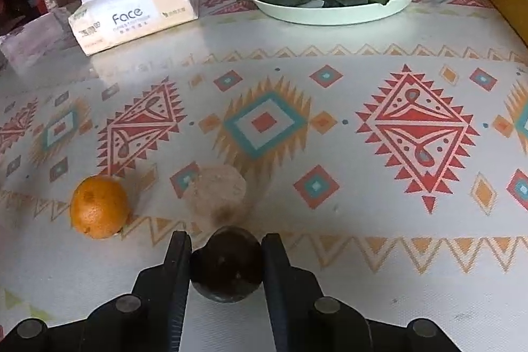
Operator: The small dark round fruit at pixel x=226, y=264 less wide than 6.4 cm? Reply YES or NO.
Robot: YES
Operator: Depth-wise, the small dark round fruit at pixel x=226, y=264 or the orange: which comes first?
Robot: small dark round fruit
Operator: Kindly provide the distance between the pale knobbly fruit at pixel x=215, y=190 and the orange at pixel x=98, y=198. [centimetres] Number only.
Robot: 6.0
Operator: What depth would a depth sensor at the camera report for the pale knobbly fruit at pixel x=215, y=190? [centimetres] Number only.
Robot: 14.7
